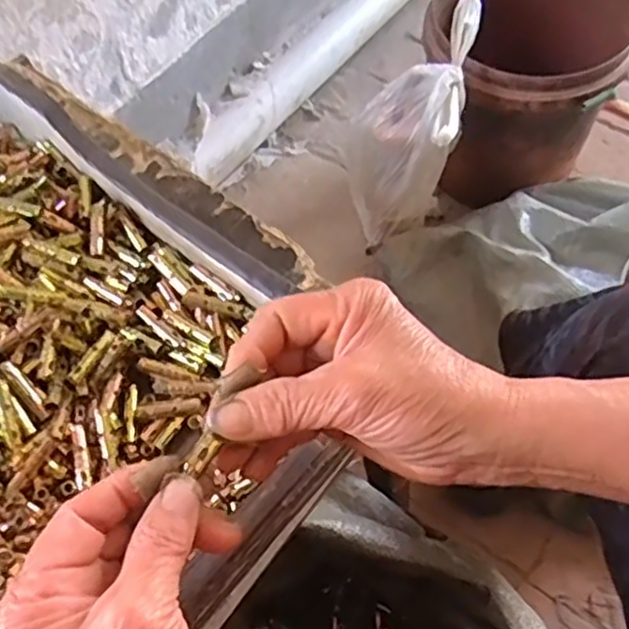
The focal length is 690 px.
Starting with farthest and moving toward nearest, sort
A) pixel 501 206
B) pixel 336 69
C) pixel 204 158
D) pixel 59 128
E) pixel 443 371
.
pixel 336 69 → pixel 204 158 → pixel 501 206 → pixel 59 128 → pixel 443 371

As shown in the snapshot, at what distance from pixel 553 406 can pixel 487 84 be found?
2.007 ft

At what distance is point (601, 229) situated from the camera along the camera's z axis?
2.684 feet

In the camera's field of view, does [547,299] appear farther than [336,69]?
No

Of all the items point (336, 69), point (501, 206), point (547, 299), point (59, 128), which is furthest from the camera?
point (336, 69)

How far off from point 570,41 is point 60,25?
630 millimetres

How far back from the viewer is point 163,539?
0.845 feet

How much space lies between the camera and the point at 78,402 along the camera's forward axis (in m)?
0.437

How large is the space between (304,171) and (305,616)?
2.130ft

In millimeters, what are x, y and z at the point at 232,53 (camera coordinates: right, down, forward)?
(-117, -373, 1015)

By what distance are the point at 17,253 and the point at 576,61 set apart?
0.776 metres

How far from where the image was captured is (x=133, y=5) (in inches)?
32.77

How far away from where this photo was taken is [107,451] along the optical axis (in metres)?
0.412

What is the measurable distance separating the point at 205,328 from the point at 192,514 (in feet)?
0.626

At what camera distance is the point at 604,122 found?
108.8 centimetres

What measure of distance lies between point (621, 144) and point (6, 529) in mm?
1027

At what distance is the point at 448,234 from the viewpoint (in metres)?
0.868

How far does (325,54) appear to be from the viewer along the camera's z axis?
43.06 inches

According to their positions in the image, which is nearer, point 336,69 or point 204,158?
point 204,158

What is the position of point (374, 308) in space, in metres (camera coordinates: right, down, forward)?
(0.026, -0.002, 0.297)

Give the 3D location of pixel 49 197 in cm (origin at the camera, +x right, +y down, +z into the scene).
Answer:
(-17.7, -7.8, 47.7)

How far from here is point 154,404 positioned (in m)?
0.434

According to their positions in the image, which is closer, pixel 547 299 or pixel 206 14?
pixel 547 299
